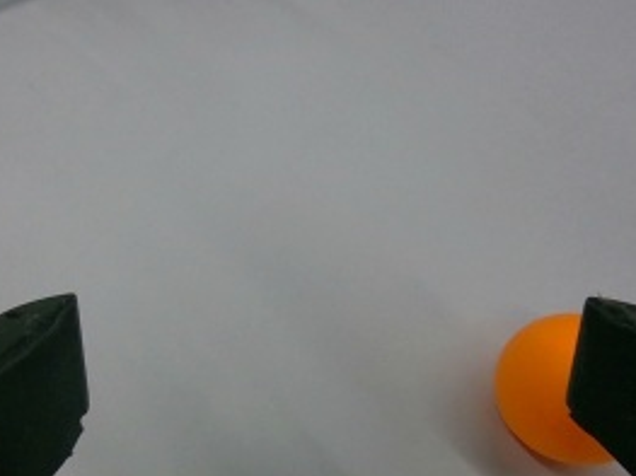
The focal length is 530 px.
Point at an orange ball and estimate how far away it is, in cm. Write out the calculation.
Location: (533, 366)
Endpoints: (530, 325), (561, 462)
Size in the image = √((561 - 530)² + (462 - 325)²) = 140 px
Real size ≈ 3.6 cm
Depth = focal length · real size / size in the image = 530 · 3.6 / 140 = 13.6 cm
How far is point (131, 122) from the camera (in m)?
0.220
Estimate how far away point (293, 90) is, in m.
0.234
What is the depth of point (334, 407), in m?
0.156
